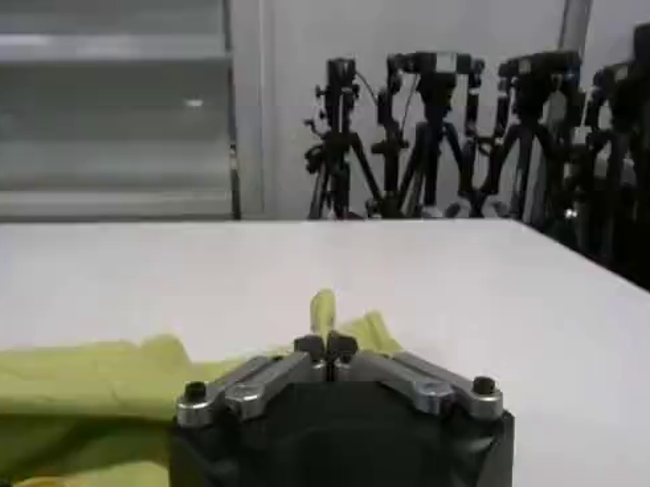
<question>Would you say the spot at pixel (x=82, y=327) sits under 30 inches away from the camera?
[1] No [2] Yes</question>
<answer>[2] Yes</answer>
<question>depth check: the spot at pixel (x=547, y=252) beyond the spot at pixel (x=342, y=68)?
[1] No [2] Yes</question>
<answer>[1] No</answer>
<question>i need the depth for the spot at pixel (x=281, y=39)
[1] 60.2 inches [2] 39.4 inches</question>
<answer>[1] 60.2 inches</answer>
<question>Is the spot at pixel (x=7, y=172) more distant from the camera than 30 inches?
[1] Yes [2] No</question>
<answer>[1] Yes</answer>
